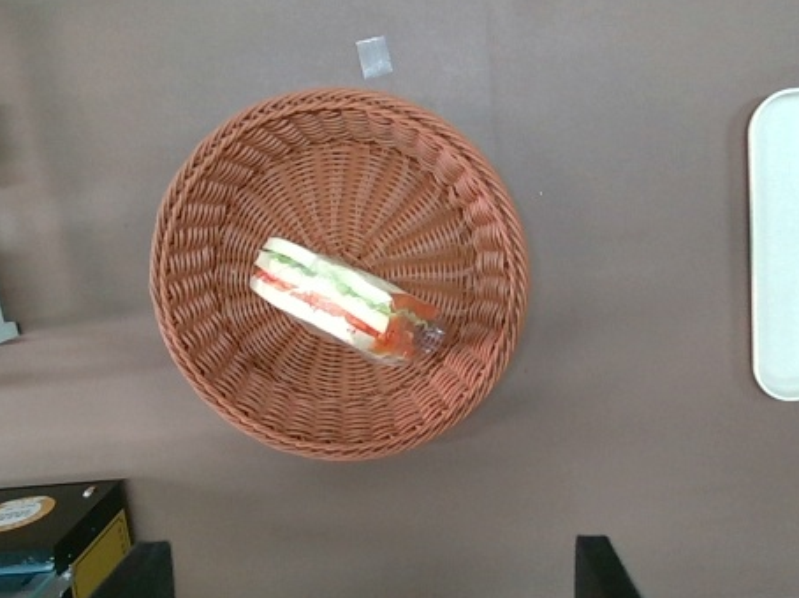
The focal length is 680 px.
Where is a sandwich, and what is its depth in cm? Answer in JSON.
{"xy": [337, 299], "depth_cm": 49.0}
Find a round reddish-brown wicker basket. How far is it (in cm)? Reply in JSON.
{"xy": [222, 201], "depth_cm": 55.6}
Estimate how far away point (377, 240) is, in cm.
56.8
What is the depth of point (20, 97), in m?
0.567
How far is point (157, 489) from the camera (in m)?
0.624
